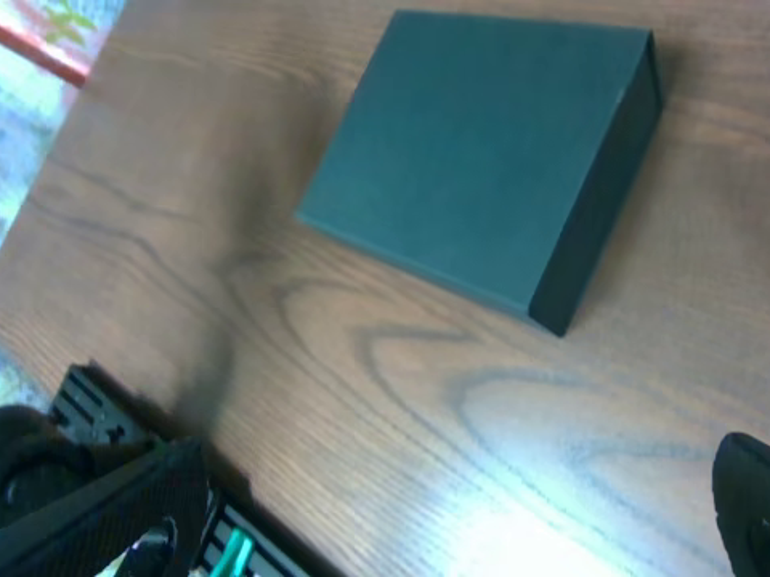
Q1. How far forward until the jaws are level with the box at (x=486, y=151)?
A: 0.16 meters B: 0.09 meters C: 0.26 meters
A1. C: 0.26 meters

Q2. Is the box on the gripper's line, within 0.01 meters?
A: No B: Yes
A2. A: No

